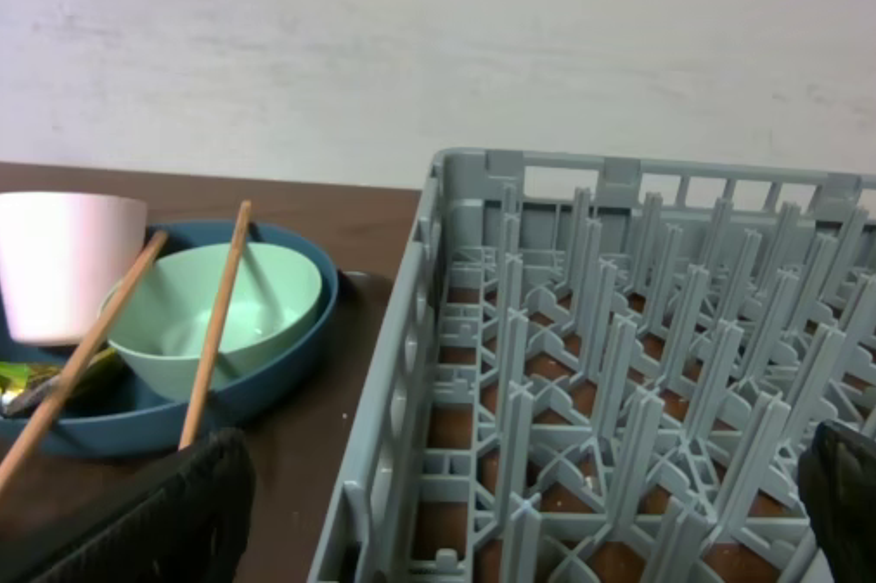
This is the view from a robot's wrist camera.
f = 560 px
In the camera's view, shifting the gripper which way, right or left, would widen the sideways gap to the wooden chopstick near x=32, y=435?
Right
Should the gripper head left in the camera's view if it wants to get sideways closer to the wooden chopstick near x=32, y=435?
Yes
